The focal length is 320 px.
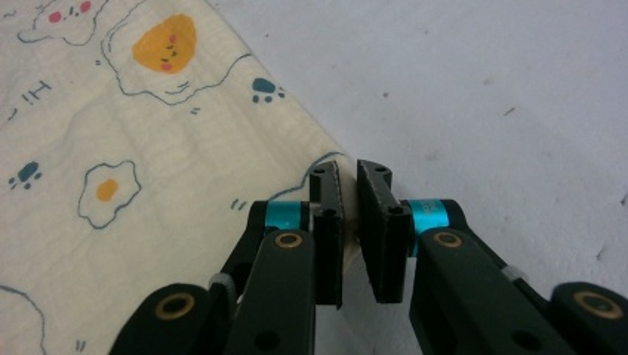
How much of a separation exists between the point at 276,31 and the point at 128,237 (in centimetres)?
11.2

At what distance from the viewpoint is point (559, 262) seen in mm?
92

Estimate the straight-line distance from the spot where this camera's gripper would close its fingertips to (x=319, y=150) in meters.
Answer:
0.018

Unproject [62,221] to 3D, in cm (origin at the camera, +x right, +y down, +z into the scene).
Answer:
(-10.7, 1.9, 13.6)

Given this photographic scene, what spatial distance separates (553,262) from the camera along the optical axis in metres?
0.092

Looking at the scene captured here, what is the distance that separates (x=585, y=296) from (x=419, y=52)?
0.106m

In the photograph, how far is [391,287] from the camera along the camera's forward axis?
3.04 inches

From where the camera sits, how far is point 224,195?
124 mm

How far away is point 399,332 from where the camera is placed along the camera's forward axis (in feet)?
0.306

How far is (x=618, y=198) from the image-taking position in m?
0.095

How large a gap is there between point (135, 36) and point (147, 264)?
0.130m

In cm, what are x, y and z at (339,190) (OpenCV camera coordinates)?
(0.8, 0.4, 9.4)

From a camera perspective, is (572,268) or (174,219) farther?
(174,219)

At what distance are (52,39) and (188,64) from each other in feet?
0.350

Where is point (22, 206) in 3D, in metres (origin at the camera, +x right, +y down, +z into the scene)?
(-0.131, 0.013, 0.144)

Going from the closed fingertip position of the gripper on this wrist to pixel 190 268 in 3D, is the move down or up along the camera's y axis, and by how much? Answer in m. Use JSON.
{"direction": "down", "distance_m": 0.025}

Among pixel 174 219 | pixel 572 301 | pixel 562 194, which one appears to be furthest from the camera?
pixel 174 219

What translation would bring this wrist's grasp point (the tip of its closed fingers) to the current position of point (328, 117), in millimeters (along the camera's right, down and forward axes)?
(-3, -30, 16)

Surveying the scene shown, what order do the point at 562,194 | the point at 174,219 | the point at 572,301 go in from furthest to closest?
the point at 174,219 > the point at 562,194 > the point at 572,301

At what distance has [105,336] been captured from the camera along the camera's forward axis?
0.112 metres

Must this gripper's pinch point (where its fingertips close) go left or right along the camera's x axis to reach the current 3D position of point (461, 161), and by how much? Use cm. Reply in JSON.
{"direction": "right", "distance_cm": 4.2}

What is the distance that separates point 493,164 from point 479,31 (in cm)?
6.0

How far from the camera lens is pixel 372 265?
82mm

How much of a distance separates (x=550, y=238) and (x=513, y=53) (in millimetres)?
72

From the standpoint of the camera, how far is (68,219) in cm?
13.6

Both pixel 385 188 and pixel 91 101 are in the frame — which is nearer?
pixel 385 188

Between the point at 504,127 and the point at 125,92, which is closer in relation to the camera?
the point at 504,127
